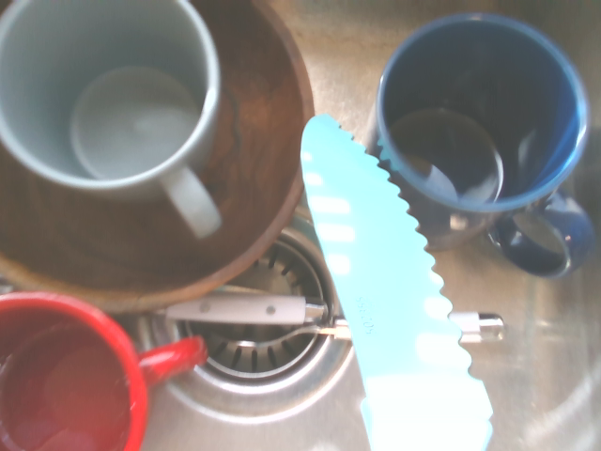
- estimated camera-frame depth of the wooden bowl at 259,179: 30.2 centimetres.
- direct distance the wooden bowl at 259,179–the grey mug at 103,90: 9.1 centimetres.
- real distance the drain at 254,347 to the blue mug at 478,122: 17.6 centimetres.
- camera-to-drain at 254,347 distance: 31.7 centimetres.
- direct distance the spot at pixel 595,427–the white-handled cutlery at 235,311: 20.0 centimetres.
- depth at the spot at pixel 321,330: 31.4 centimetres.
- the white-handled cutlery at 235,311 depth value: 29.9 centimetres.
